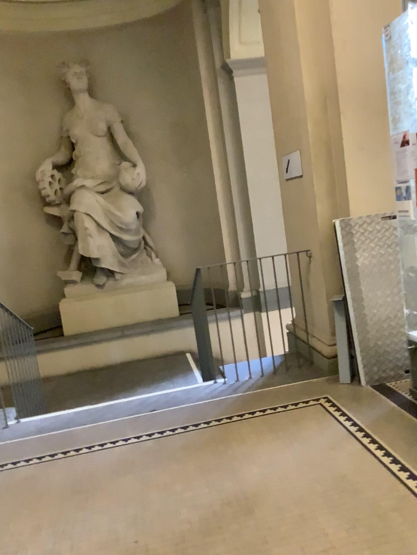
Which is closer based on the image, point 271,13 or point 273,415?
point 273,415

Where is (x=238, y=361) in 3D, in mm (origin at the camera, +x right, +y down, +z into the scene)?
(251, 712, 4220)

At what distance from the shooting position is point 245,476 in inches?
106

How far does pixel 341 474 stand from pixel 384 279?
165 cm

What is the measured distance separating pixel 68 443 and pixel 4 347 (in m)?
0.99

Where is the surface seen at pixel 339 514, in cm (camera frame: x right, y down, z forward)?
(59, 108, 227)

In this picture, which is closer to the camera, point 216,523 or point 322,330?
point 216,523

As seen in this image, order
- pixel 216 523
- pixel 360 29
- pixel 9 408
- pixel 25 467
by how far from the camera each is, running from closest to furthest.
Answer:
1. pixel 216 523
2. pixel 25 467
3. pixel 360 29
4. pixel 9 408

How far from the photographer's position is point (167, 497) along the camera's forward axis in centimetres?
260

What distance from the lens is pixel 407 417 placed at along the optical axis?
122 inches

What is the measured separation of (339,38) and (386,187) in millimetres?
1127

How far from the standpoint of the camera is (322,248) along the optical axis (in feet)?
13.0

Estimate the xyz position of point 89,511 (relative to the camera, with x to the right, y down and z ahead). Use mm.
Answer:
(-615, 1214, 2572)

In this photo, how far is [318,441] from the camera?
2.95 m

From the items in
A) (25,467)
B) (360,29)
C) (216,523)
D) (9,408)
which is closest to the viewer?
(216,523)

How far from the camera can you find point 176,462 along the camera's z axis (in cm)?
296

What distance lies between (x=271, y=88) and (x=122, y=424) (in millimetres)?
2956

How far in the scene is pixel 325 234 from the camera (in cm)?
392

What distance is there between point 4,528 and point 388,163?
3.25 meters

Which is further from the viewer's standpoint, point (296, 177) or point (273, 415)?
point (296, 177)

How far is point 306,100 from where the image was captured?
3.83 m

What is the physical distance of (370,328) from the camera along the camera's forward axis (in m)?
3.72

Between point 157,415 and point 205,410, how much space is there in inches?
13.8
